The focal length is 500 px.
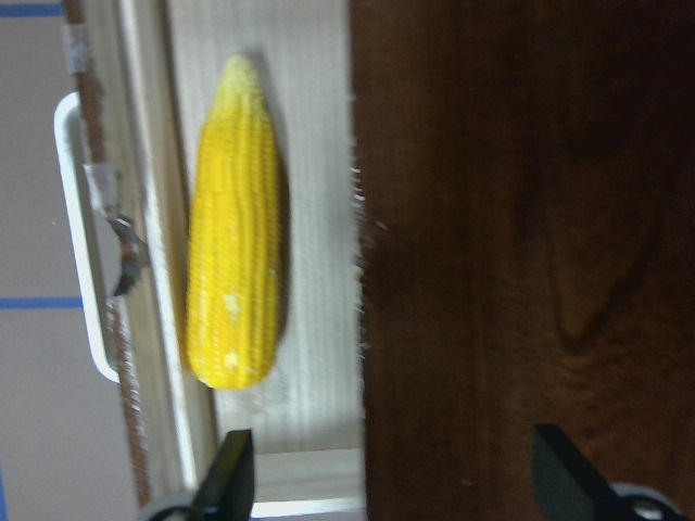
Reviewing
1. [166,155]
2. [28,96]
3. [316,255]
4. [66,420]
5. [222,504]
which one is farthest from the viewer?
[66,420]

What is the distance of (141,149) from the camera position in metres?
0.256

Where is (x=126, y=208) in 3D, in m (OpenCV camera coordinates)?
(-0.109, -0.026, 0.246)

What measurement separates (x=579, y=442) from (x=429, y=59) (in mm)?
188

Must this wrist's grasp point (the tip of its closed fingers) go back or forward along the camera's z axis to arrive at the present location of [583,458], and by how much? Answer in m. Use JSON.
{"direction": "back", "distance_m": 0.035}

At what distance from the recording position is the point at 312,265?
30.2 cm

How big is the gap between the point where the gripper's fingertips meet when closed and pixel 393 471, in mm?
89

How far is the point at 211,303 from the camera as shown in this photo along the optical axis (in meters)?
0.269

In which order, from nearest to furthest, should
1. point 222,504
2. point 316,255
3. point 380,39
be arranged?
point 222,504 < point 380,39 < point 316,255

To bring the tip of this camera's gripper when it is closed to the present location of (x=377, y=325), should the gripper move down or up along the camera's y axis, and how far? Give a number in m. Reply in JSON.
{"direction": "up", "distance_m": 0.029}

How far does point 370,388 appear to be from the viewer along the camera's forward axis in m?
0.232

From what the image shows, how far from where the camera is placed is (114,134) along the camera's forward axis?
0.781 ft

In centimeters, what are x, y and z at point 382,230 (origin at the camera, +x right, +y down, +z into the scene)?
(1.4, -1.4, 21.9)

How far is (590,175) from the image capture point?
0.217 metres

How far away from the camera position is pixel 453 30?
0.205 m

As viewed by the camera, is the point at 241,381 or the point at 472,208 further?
the point at 241,381

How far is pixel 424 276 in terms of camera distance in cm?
22.3

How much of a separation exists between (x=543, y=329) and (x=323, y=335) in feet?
0.437

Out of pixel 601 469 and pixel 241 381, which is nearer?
pixel 601 469

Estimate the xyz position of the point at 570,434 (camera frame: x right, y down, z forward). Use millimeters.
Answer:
(104, 82, 238)

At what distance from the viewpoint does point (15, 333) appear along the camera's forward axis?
1.461 feet

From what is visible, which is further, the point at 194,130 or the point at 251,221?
the point at 194,130

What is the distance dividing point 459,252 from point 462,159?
0.040 m

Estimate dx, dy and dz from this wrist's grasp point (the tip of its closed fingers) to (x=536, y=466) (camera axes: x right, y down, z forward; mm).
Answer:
(56, 17, 24)

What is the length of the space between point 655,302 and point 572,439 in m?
0.074

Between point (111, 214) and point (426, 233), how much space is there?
14.9cm

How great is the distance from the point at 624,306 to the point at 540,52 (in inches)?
4.63
